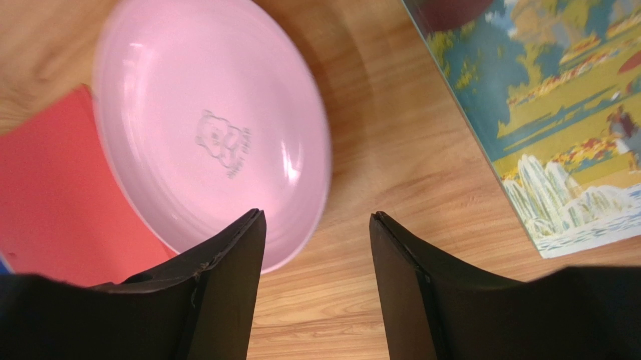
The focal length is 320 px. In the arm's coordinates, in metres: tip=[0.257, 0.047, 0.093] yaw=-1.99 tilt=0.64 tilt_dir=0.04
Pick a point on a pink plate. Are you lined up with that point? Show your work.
Pink plate: pixel (212, 120)
Going straight down, the gripper lands at: (353, 169)
Error right in the picture ≈ -0.103 m
Error up in the picture ≈ 0.031 m
Picture right, in the arm's axes = (cos(yaw), sin(yaw)) = (cos(-1.99), sin(-1.99)) = (-0.407, -0.913)
Picture up, in the arm's axes = (-sin(yaw), cos(yaw)) = (0.913, -0.407)
Move = error right · picture right + error up · picture up = -0.103 · (-0.407, -0.913) + 0.031 · (0.913, -0.407) = (0.070, 0.081) m
Goal = tip + move = (0.257, 0.047) + (0.070, 0.081) = (0.327, 0.128) m
Length of the move = √(0.070² + 0.081²) = 0.107 m
Lined up (within 0.02 m)? 0.107 ≥ 0.02, so no
